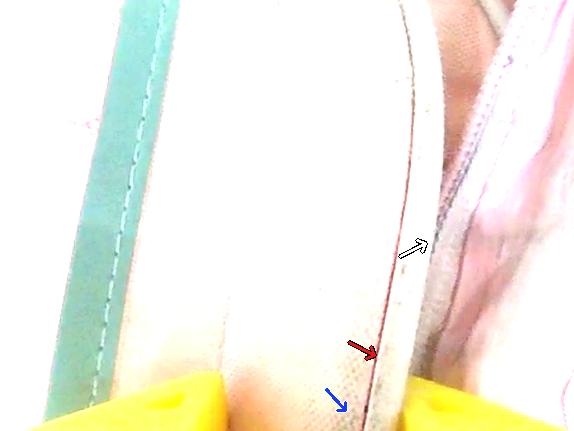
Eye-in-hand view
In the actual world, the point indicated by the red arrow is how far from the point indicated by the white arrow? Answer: Around 0.7 inches
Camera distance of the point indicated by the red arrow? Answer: Around 2.9 inches
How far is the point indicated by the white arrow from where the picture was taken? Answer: Around 2.8 inches
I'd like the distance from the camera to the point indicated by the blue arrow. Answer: Around 2.9 inches
